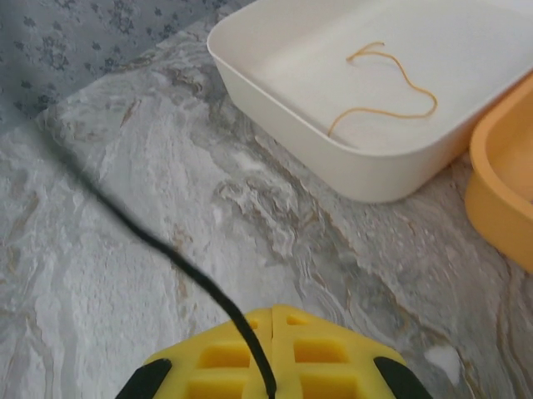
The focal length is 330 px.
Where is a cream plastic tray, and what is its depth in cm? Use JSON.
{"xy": [280, 51], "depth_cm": 39.4}
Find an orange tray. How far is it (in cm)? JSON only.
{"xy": [498, 201], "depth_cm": 18.4}
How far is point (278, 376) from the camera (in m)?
0.059
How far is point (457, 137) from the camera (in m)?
0.219
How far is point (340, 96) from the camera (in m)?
0.350
